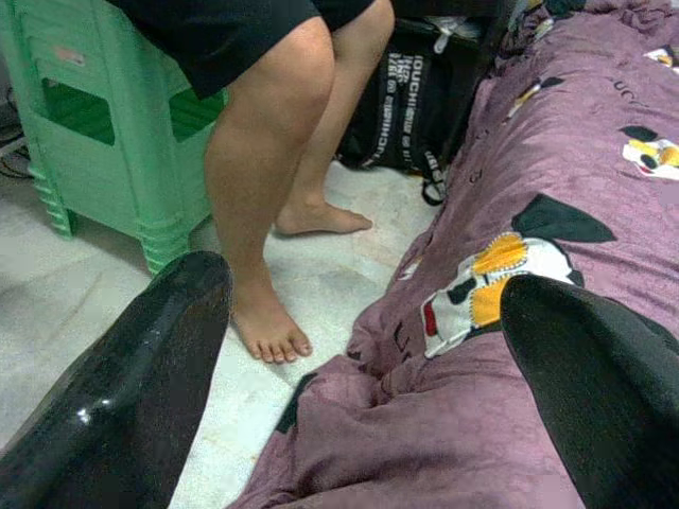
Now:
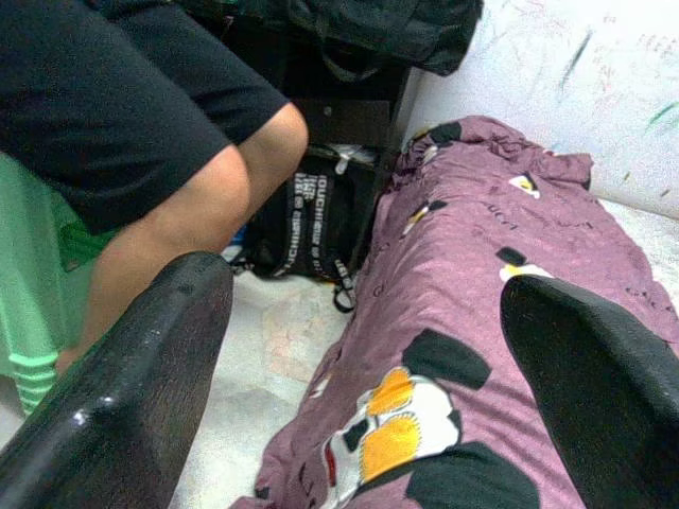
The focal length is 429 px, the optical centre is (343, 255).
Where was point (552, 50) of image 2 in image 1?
out of view
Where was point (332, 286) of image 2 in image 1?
[421, 179]
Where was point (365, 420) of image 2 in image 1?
[472, 278]
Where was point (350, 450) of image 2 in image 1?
[456, 303]
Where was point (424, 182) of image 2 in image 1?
[536, 61]
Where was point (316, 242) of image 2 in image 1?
[408, 130]
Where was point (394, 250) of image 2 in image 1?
[495, 135]
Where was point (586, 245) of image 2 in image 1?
out of view
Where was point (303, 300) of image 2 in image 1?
[391, 191]
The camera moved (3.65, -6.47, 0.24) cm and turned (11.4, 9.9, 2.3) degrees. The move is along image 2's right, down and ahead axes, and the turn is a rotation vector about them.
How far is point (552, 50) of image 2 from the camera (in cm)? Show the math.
Match in image 1: out of view, so can't triangulate
Depth by eye ≈ 122.1 cm
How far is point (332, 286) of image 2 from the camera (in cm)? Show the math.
Match in image 1: (421, 179)
Lens distortion: small
Without the rotation = (421, 179) rotated by (-11.4, -9.9, -2.3) degrees = (344, 264)
Shift in y = 264 − 286 = -22 px
Pixels from centre = 264 − 255 = 9 px
Depth = (focal length × move down − pixels from centre × move ahead) / shift = (429 × (-6.47) − 9 × 0.24) / (-22) = (-2775.63 − 2.16) / (-22) = -2777.79 / (-22) = 126.3 cm
